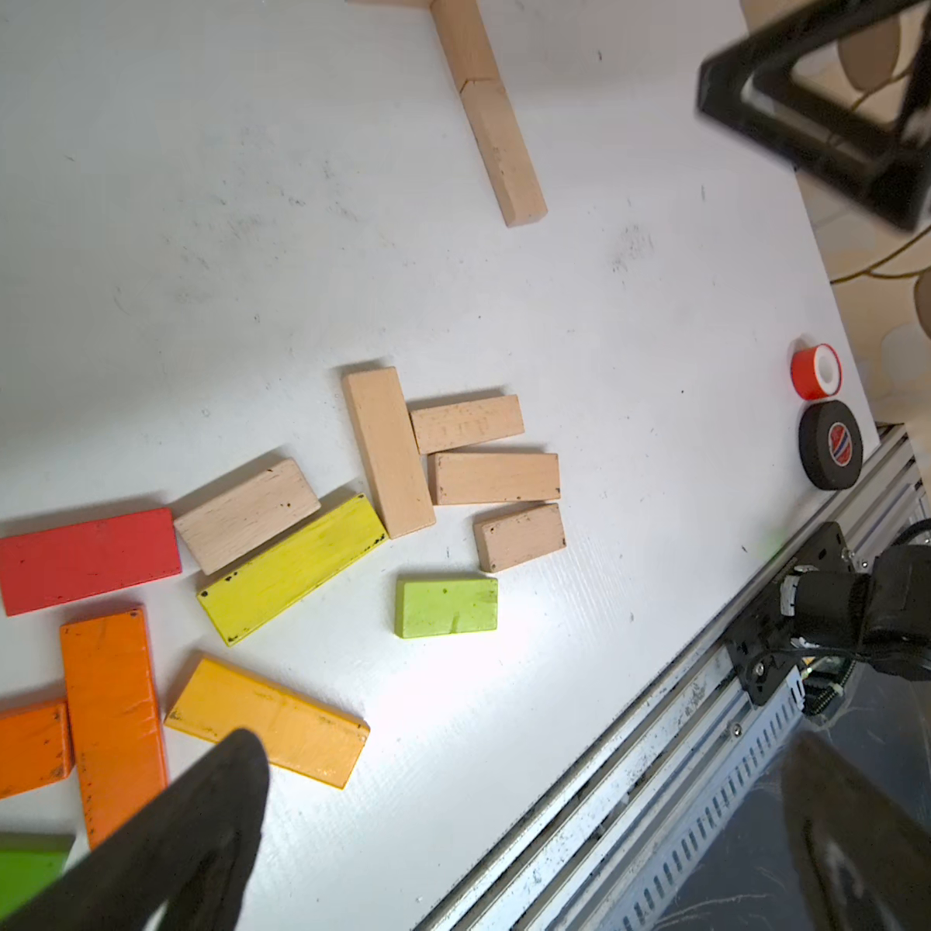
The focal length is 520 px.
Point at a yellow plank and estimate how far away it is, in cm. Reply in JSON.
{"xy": [245, 599], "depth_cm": 24.8}
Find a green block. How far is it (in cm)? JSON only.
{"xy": [442, 606], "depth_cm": 29.8}
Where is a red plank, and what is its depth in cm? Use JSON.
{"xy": [54, 567], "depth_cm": 21.3}
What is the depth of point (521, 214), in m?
0.36
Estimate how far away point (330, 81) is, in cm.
30.8
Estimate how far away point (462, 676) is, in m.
0.31
